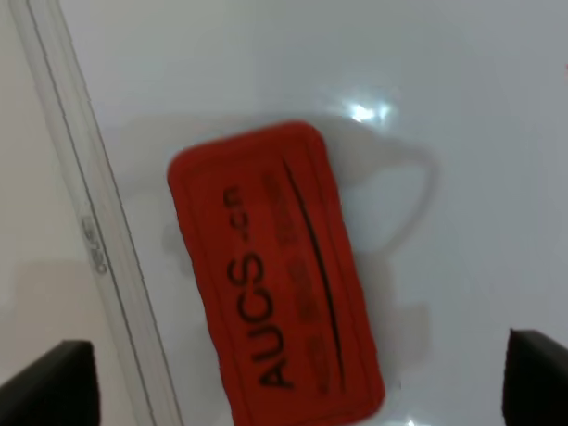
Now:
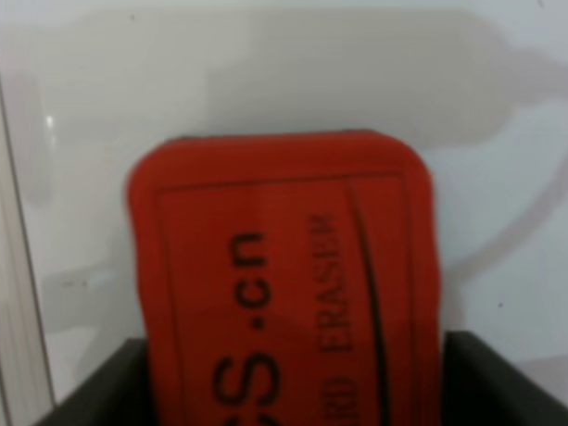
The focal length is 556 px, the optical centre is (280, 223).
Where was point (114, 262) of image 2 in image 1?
[171, 221]
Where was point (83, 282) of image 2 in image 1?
[156, 235]
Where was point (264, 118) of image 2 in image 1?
[240, 125]
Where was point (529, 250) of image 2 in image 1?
[407, 174]
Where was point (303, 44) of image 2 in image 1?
[253, 82]
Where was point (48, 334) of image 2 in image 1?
[141, 269]
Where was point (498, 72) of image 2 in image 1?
[364, 77]
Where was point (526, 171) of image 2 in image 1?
[394, 129]
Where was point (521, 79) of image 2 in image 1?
[378, 78]
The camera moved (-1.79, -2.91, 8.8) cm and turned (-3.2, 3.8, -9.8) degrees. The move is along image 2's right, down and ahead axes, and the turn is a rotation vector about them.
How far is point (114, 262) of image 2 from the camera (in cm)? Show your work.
Match in image 1: (171, 221)
Lens distortion: small
Corrected for the turn = (171, 221) rotated by (3.2, -3.8, 9.8) degrees = (137, 168)
Parallax in y = 168 - 262 = -94 px
Pixels from centre = 168 - 223 = -55 px
Depth = (focal length * move down - pixels from centre * move ahead) / parallax = (556 * (-2.91) - (-55) * 8.8) / (-94) = (-1617.96 - (-484)) / (-94) = -1133.96 / (-94) = 12.1 cm
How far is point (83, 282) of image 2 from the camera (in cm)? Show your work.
Match in image 1: (156, 235)
Lens distortion: small
Corrected for the turn = (156, 235) rotated by (3.2, -3.8, 9.8) degrees = (119, 179)
Parallax in y = 179 - 282 = -103 px
Pixels from centre = 179 - 223 = -44 px
Depth = (focal length * move down - pixels from centre * move ahead) / parallax = (556 * (-2.91) - (-44) * 8.8) / (-103) = (-1617.96 - (-387.2)) / (-103) = -1230.76 / (-103) = 11.9 cm
